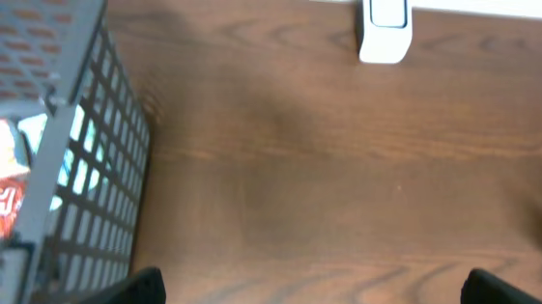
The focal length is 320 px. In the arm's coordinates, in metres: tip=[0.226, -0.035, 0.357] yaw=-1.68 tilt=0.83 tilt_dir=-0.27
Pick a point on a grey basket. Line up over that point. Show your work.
Grey basket: at (65, 255)
Going straight down, the gripper lands at: (264, 291)
Error right in the image ≈ -0.156 m
Error up in the image ≈ 0.023 m
Image right, in the arm's axes = (cos(yaw), sin(yaw)) = (cos(-1.68), sin(-1.68)) = (-0.109, -0.994)
Image up, in the arm's axes = (-sin(yaw), cos(yaw)) = (0.994, -0.109)
Move = error right * image right + error up * image up = -0.156 * (-0.109, -0.994) + 0.023 * (0.994, -0.109) = (0.040, 0.153) m
Target = tip + move = (0.226, -0.035) + (0.040, 0.153) = (0.266, 0.118) m
Distance to move = sqrt(0.040^2 + 0.153^2) = 0.158 m
Lined up already (within 0.02 m)? 0.158 >= 0.02, so no
